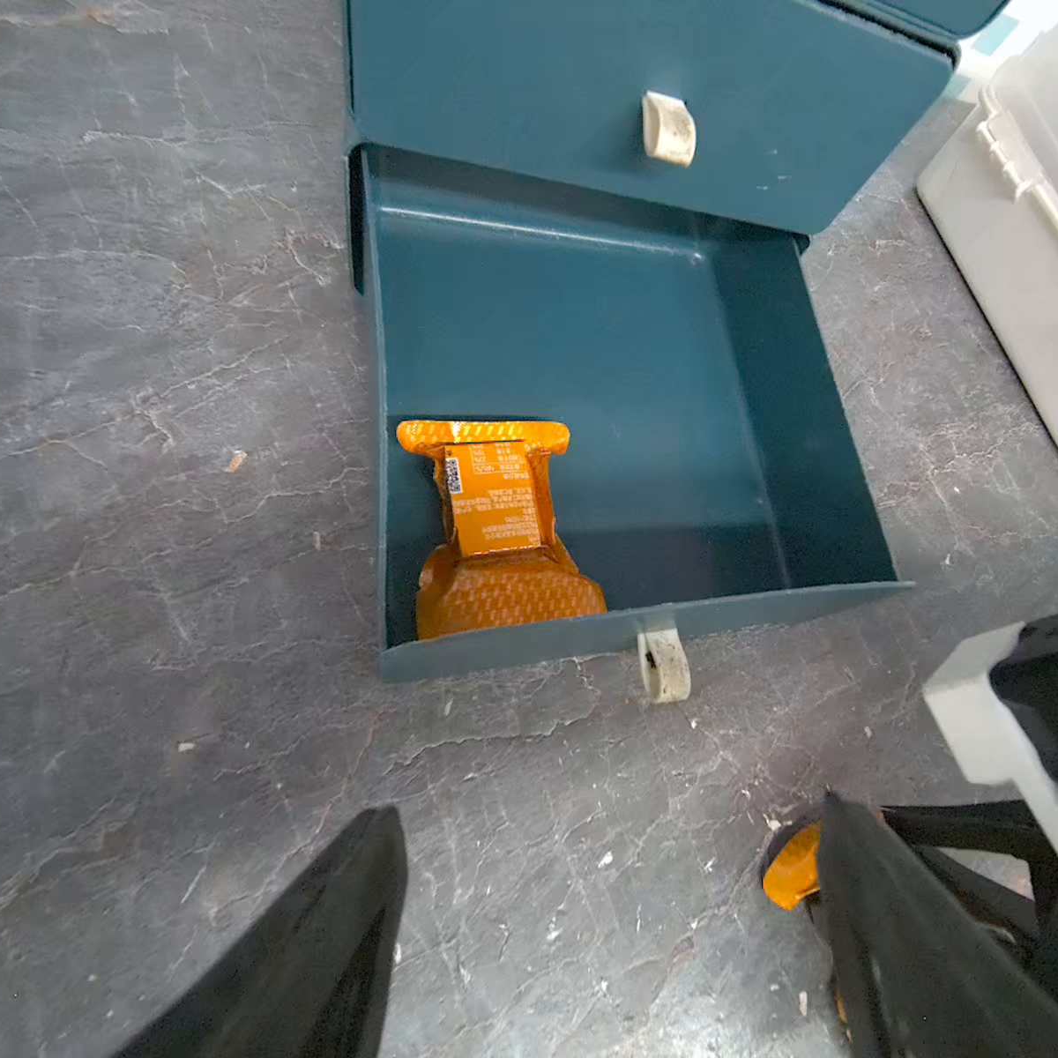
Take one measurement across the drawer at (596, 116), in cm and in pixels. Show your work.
Real size ≈ 18.5 cm
Edge pixels: (353, 116), (918, 116)
Size in pixels = 918 − 353 = 565 px
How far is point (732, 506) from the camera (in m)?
0.28
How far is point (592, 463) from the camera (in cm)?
26.4
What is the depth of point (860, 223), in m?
0.41
